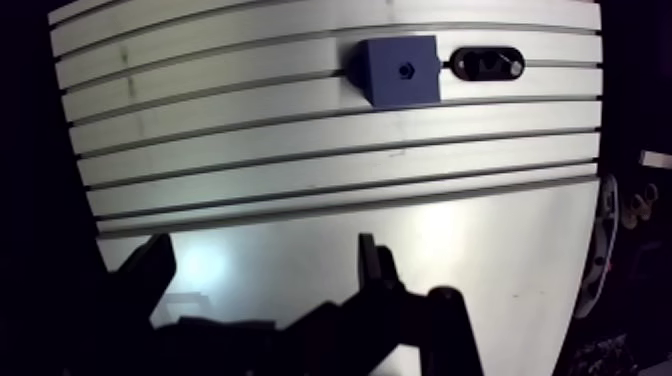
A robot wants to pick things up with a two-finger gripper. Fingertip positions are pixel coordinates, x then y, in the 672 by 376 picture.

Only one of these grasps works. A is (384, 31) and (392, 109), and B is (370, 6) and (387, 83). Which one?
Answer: A

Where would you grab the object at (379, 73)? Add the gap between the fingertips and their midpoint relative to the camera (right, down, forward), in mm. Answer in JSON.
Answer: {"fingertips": [[390, 32], [403, 108]], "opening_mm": 89, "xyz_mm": [74, -144, 410]}

